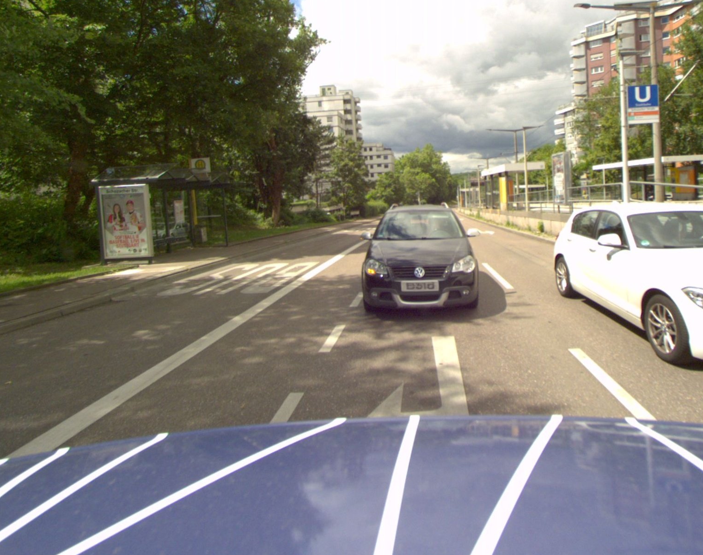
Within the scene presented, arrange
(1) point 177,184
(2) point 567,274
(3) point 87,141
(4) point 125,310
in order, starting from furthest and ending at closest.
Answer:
(3) point 87,141 > (1) point 177,184 > (4) point 125,310 > (2) point 567,274

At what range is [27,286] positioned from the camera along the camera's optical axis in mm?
10447

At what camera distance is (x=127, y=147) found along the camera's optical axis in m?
19.0

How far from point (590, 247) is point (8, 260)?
1606 cm

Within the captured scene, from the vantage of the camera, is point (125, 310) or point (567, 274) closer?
point (567, 274)

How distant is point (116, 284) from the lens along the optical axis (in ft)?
33.4

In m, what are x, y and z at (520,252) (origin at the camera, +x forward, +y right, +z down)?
(12.32, 5.22, -0.73)

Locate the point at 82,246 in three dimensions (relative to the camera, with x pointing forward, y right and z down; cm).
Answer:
(1530, -856, -116)

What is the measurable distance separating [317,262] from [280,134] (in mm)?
20265

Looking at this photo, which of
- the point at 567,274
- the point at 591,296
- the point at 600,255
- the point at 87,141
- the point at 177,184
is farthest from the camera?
the point at 87,141

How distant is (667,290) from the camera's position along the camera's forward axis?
3438mm

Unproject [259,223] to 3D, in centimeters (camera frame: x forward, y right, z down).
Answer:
(3091, -618, -400)

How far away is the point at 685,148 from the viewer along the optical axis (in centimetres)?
4024

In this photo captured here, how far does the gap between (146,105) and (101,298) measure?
12435mm

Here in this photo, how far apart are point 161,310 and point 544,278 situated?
23.5 ft

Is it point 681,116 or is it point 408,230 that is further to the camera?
point 681,116

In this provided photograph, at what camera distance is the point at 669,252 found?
4.95 metres

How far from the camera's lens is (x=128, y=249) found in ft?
41.2

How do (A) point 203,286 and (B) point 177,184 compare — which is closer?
(A) point 203,286

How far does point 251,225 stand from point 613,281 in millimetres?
27741

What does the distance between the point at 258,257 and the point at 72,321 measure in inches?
291

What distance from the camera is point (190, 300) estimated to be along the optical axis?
8.64m

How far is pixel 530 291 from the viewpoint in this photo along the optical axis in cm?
734
